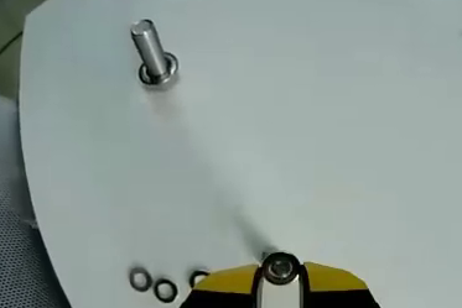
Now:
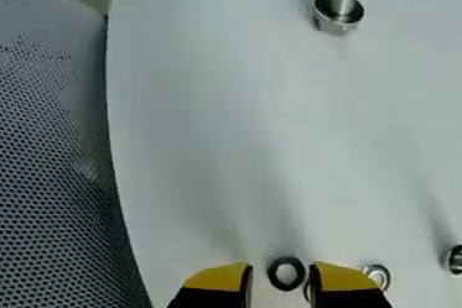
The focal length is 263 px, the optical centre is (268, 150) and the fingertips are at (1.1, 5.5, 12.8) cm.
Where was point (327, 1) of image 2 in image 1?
[148, 67]
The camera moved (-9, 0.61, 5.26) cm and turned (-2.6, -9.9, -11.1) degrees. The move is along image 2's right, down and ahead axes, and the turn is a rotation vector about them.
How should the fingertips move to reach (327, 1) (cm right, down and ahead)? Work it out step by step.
Match in image 1: (148, 67)
Lens distortion: too large to triangulate
Estimated depth: about 15.3 cm
Right of the camera: about 4.0 cm
Down from the camera: about -10.0 cm
From the fingertips = (right, down, depth) - fingertips = (4.0, -10.0, 15.3) - (1.1, 5.5, 12.8) = (2.9, -15.5, 2.5) cm
Between the fingers? no
